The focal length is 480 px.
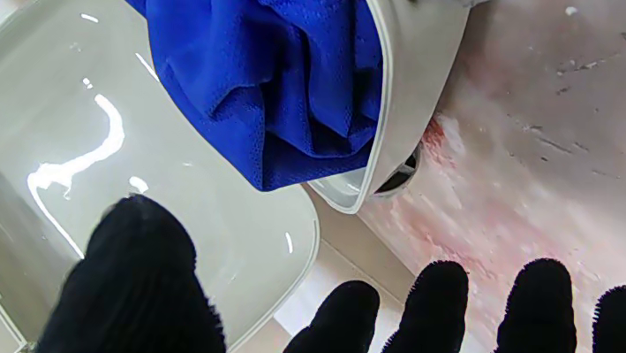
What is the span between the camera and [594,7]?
0.506 feet

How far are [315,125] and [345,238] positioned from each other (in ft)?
1.016

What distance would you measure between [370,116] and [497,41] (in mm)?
60

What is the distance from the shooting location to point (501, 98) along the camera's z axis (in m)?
0.217

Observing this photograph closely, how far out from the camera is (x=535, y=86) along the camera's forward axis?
0.196 m

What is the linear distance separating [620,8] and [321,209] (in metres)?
0.396

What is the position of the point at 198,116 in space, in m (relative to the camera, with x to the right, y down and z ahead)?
(-0.048, -0.025, 0.208)

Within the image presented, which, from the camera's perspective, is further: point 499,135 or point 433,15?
point 499,135

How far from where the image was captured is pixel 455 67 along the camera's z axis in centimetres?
23.0

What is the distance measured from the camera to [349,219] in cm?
52.5

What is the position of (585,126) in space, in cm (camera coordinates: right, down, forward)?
(10.9, -2.0, 18.8)

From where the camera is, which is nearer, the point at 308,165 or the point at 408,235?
the point at 308,165

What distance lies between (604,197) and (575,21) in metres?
0.083

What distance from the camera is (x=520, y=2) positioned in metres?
0.176

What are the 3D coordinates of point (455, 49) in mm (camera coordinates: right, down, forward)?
(52, -46, 177)

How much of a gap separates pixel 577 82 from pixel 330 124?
9.9cm

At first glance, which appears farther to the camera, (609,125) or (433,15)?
(609,125)

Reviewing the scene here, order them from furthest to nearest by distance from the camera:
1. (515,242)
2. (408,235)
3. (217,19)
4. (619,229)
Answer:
(408,235) > (515,242) > (619,229) > (217,19)

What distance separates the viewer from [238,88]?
0.180 m

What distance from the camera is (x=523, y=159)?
9.10 inches

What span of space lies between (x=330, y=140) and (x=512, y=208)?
116mm

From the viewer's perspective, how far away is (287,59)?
0.189 m

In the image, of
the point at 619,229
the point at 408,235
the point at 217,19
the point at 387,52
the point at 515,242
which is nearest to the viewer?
the point at 387,52
